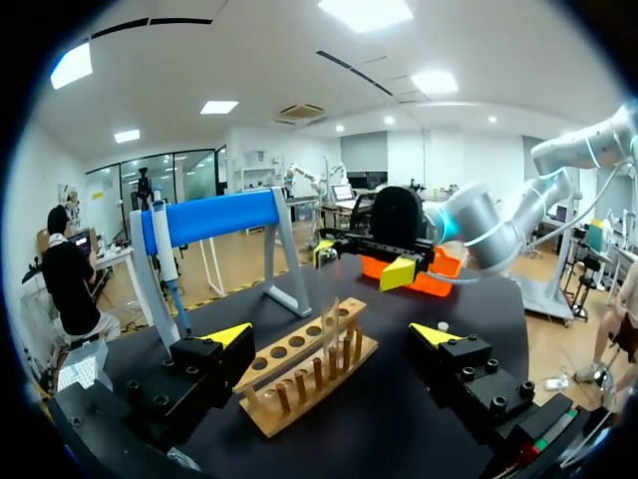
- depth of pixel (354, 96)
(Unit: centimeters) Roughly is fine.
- 296 cm
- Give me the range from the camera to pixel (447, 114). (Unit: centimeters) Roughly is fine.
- 308 cm
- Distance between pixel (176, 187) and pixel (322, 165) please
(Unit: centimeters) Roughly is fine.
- 417 cm
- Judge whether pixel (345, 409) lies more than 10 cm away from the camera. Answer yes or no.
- yes
